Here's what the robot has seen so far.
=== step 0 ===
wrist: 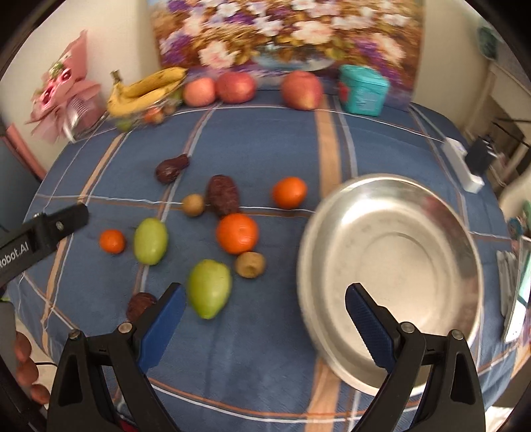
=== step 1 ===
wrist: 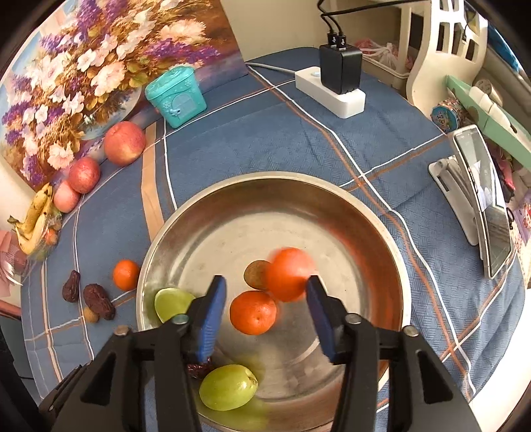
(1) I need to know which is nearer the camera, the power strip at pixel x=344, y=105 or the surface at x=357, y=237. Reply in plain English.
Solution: That would be the surface at x=357, y=237.
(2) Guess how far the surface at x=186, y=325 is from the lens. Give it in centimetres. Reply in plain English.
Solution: Maybe 7.2 cm.
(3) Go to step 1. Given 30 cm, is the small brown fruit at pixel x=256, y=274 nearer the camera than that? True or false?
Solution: True
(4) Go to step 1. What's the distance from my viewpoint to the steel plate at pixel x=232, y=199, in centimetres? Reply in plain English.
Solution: Estimated at 18.8 cm.
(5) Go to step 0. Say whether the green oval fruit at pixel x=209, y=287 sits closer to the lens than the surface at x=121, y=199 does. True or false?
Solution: True
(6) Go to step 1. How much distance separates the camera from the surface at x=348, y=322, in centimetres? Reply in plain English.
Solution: Close to 7.2 cm.
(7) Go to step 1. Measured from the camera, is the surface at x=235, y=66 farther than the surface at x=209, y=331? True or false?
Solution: True
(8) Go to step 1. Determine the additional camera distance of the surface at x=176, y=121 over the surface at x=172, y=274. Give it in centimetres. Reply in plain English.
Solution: It's 9.3 cm farther away.
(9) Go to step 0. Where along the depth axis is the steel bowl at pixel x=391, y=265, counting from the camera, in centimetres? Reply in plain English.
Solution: 18.4 cm.
